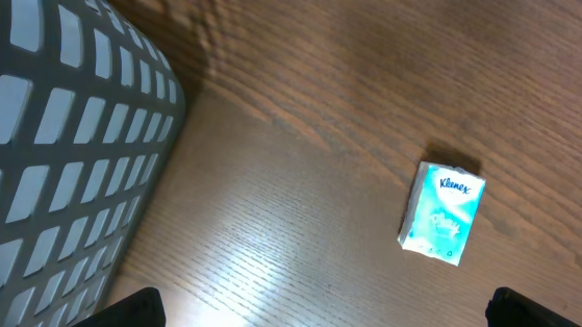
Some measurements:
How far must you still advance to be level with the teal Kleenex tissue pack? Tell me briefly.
Still 17.4 cm.

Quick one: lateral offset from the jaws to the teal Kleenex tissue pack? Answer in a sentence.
My estimate is 10.1 cm to the right.

